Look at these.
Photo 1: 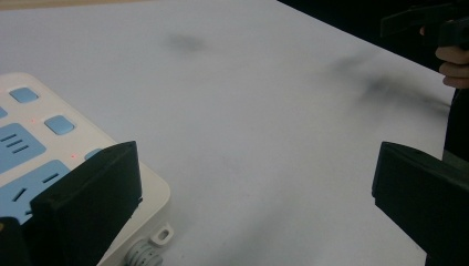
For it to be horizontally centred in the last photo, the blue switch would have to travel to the right.
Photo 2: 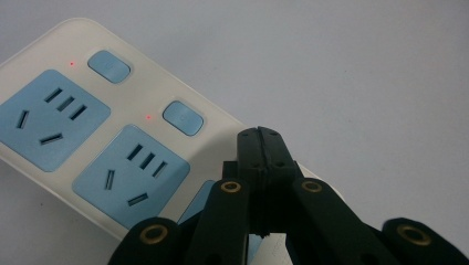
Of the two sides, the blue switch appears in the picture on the left.
